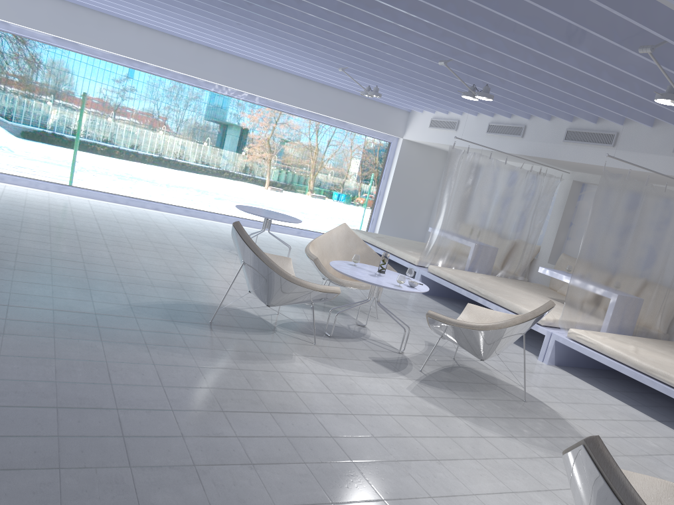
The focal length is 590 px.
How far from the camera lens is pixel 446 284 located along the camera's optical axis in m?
6.87

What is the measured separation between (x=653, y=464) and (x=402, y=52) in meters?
4.10

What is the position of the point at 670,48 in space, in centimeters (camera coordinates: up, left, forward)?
(134, -219, 387)

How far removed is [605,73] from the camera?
4.61 metres

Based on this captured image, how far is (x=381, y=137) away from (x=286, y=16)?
196 inches

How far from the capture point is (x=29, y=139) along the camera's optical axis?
9.20 metres

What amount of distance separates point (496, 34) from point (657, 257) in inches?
124

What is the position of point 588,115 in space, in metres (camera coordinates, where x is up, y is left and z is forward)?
(1.52, -2.78, 6.53)

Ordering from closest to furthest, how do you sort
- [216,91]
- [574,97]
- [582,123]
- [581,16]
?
1. [581,16]
2. [574,97]
3. [582,123]
4. [216,91]

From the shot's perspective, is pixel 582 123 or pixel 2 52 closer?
pixel 582 123

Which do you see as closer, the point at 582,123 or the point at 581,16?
the point at 581,16

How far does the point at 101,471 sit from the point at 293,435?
3.06 feet

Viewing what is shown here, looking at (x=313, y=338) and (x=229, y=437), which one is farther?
(x=313, y=338)

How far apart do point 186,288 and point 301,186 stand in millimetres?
6677

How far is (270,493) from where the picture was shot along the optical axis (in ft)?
7.63

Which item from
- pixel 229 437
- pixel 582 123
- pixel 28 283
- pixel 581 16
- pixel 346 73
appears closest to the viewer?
pixel 229 437

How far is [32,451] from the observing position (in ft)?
7.24

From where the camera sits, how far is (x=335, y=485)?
2500 millimetres

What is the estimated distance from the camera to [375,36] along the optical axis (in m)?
5.21

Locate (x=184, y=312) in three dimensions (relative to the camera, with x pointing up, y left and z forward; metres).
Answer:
(-0.44, 1.11, 4.31)

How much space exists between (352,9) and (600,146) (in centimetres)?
343

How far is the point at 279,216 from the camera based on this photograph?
7.06 m

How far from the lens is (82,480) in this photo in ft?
6.94
